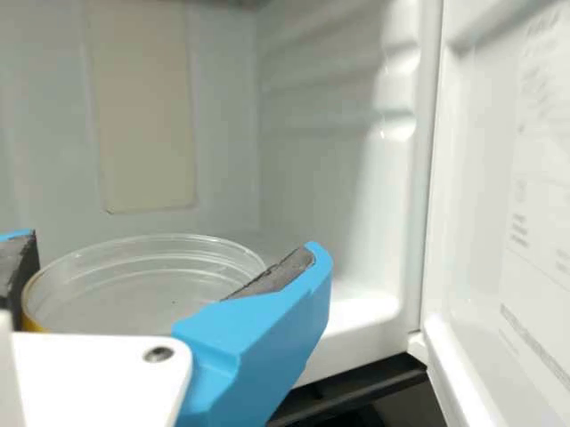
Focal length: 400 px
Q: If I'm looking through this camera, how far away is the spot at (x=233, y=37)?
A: The spot at (x=233, y=37) sits about 45cm away.
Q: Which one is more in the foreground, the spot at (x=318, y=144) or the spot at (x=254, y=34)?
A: The nearer one is the spot at (x=318, y=144).
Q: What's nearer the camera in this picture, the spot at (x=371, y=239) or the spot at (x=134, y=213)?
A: Going with the spot at (x=371, y=239).
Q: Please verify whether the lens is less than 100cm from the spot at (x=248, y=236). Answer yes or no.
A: Yes
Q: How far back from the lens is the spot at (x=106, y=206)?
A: Roughly 44cm from the viewpoint.
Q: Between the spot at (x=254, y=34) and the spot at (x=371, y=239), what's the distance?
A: 29cm or so.
